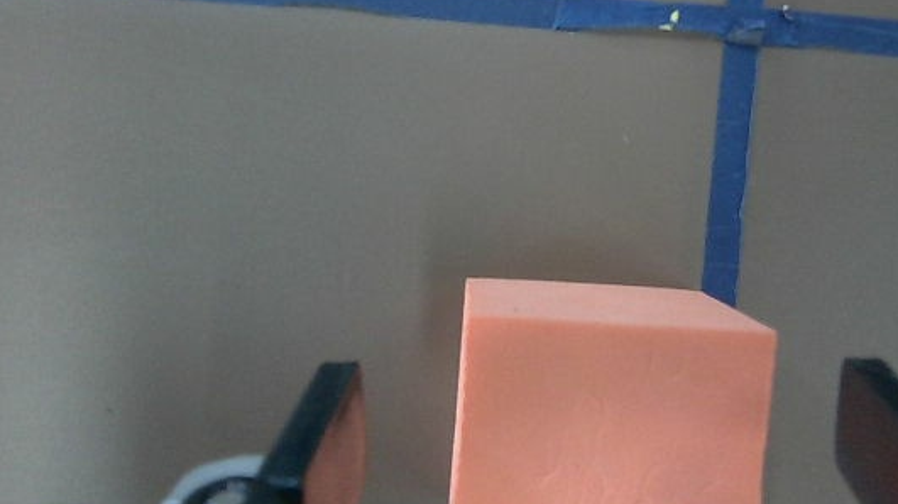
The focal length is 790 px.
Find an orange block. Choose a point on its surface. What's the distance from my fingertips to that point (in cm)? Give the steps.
Where the fingertips would meet: pixel (598, 383), depth ≈ 15.9 cm
Orange block: pixel (613, 405), depth ≈ 15.1 cm
Ahead = object depth - fingertip depth = 15.1 - 15.9 = -0.8 cm
Right of the fingertips ≈ 0.2 cm
Down from the fingertips ≈ 0.2 cm
Straight-line distance = √(ahead² + right² + down²) = √((-0.8)² + 0.2² + 0.2²) = 0.8 cm
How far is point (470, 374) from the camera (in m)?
0.150
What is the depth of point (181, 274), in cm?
20.5
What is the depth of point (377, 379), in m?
0.208
